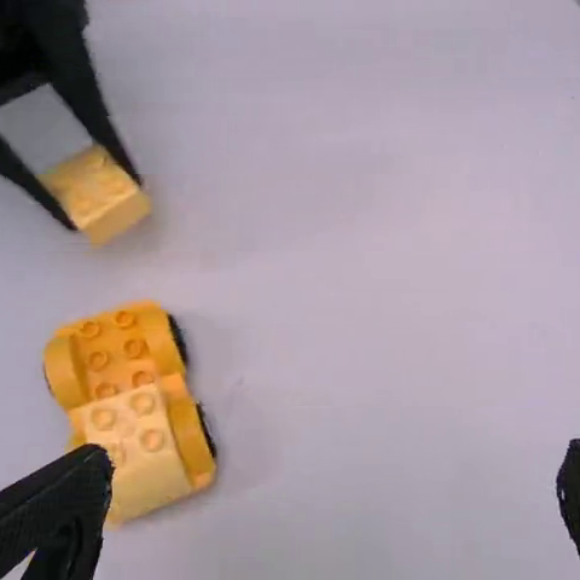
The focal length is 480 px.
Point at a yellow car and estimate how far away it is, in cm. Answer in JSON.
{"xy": [115, 365], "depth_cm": 21.9}
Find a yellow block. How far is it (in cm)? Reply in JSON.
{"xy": [99, 196], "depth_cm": 22.0}
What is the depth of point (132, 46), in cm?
33.1
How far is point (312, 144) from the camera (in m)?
0.318
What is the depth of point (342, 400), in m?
0.250
